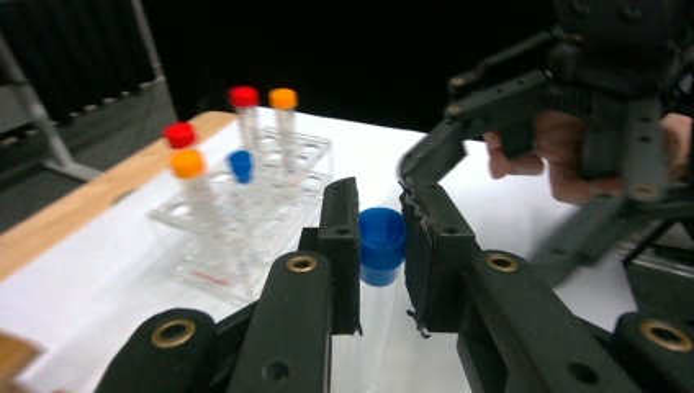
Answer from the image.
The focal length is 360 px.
Check this for me: is the orange cap at 187,159 narrower than 2 inches? (Y/N)
=> Y
Answer farther or closer: relative to the camera, which way must the blue cap at 382,223 move to reach the orange cap at 187,159?
=> Farther
What horizontal direction, left or right, takes the blue cap at 382,223 to the orange cap at 187,159 in this picture?
=> Left
